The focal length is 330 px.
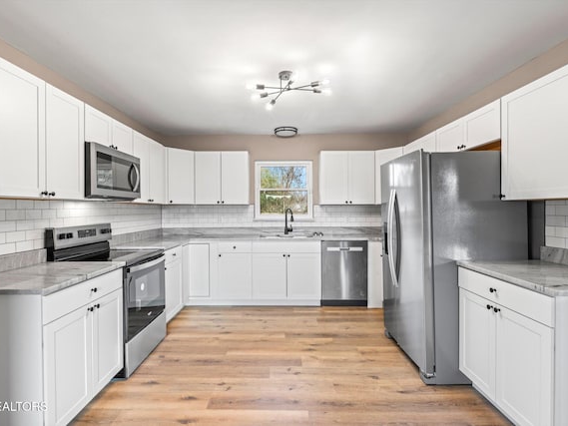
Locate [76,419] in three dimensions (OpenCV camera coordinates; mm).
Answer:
(-1294, 1288, 2031)

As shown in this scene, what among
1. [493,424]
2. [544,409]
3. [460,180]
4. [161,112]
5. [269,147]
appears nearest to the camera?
[544,409]

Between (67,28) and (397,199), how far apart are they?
2.70 metres

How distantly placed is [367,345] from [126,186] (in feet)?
8.93

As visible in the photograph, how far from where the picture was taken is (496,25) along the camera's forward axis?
83.4 inches

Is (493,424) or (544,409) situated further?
(493,424)

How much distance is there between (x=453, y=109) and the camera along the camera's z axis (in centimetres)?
379

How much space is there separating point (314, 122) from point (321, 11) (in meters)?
2.44

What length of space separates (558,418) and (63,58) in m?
3.79

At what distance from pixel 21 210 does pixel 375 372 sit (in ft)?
9.62

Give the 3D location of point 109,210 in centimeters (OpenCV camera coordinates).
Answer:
(-191, -3, 357)

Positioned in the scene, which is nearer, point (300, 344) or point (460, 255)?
point (460, 255)

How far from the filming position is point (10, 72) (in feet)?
5.80

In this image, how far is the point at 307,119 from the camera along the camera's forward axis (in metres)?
4.25

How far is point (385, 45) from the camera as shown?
2.35 meters

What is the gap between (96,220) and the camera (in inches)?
131

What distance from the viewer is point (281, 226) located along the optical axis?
505 cm

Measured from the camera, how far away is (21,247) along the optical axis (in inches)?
91.5

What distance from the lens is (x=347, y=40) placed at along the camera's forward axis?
2.28 metres

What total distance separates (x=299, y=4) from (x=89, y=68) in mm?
1845

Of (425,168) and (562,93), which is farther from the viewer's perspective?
(425,168)

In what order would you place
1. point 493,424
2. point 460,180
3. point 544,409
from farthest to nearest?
point 460,180 → point 493,424 → point 544,409

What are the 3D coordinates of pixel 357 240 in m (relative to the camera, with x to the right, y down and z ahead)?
(0.96, 0.36, 4.32)
